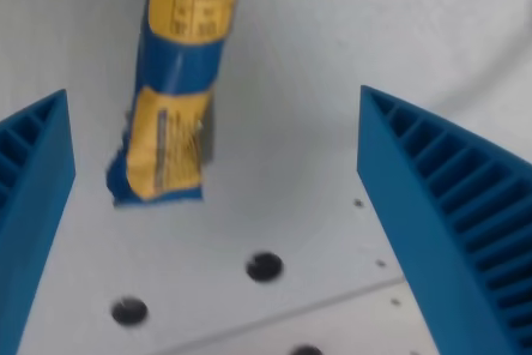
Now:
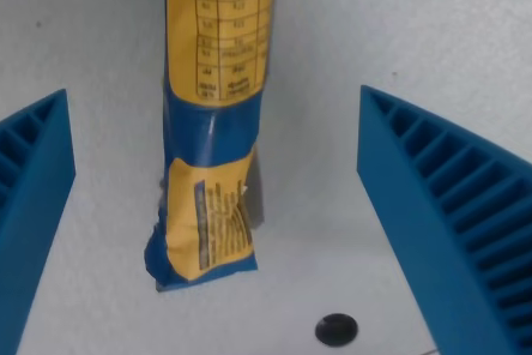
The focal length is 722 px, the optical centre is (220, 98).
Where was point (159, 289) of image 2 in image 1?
[116, 204]
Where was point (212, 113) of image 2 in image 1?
[181, 48]
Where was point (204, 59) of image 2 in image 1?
[180, 0]
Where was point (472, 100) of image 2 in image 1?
[401, 72]
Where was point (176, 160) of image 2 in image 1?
[145, 87]
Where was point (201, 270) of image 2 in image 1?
[155, 190]
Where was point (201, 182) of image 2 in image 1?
[165, 110]
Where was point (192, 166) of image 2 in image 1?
[158, 94]
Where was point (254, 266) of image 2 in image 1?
[200, 196]
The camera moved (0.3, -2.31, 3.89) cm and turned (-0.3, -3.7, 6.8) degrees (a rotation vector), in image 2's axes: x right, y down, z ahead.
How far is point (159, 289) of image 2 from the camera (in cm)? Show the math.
Same point in image 1: (116, 204)
Lens distortion: small
With the camera's turn undone = (116, 204) rotated by (0.3, 3.7, -6.8) degrees = (176, 208)
Shift in y = 208 − 289 = -81 px
Pixels from centre = 208 − 98 = 110 px
Depth = (focal length × move down − pixels from centre × move ahead) ÷ shift = (722 × (-2.31) − 110 × 3.89) ÷ (-81) = (-1667.82 − 427.9) ÷ (-81) = -2095.72 ÷ (-81) = 25.9 cm
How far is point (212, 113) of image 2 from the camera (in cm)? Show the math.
Same point in image 1: (181, 48)
Lens distortion: small
With the camera's turn undone = (181, 48) rotated by (0.3, 3.7, -6.8) degrees = (222, 46)
Shift in y = 46 − 113 = -67 px
Pixels from centre = 46 − 98 = -52 px
Depth = (focal length × move down − pixels from centre × move ahead) ÷ shift = (722 × (-2.31) − (-52) × 3.89) ÷ (-67) = (-1667.82 − (-202.28)) ÷ (-67) = -1465.54 ÷ (-67) = 21.9 cm
